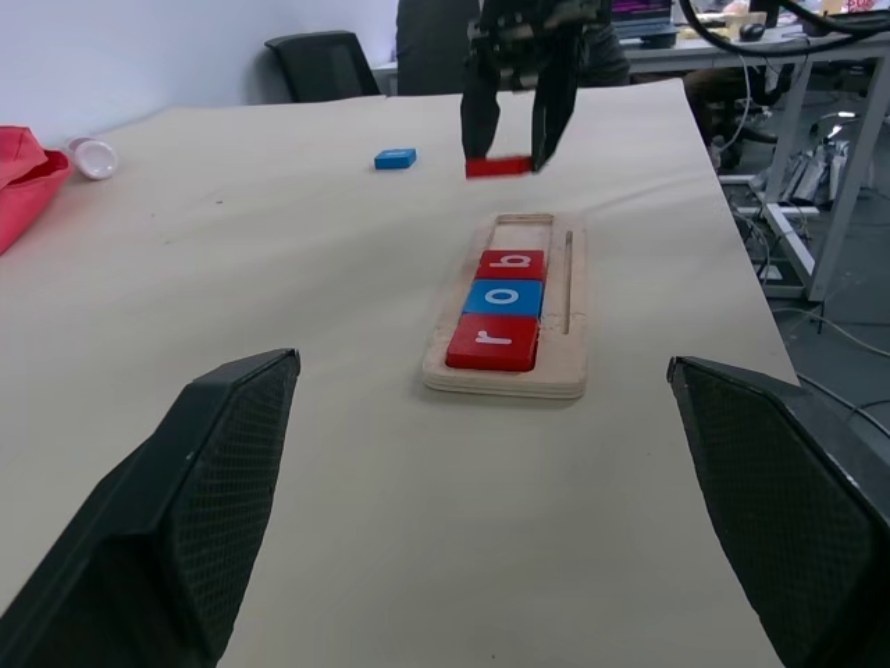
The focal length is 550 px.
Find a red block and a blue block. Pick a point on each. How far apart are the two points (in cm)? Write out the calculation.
Red block: at (487, 341), depth ≈ 20.5 cm
Blue block: at (495, 298), depth ≈ 23.4 cm
Gap in the image plane ≈ 1.9 cm
Depth gap = 23.4 - 20.5 = 2.9 cm
Total distance = √(gap in the image plane² + depth gap²) = √(1.9² + 2.9²) = 3.5 cm
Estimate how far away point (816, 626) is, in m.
0.063
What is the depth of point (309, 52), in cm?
99.7
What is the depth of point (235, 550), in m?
0.072
